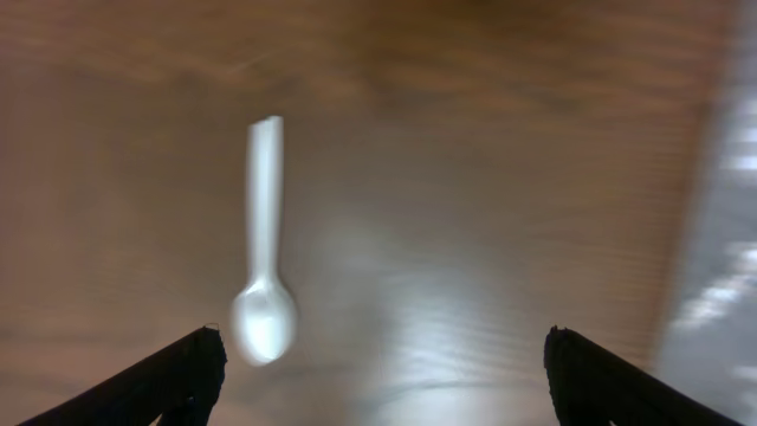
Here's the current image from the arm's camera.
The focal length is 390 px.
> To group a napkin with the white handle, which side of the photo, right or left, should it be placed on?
left
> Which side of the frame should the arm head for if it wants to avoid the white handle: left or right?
right
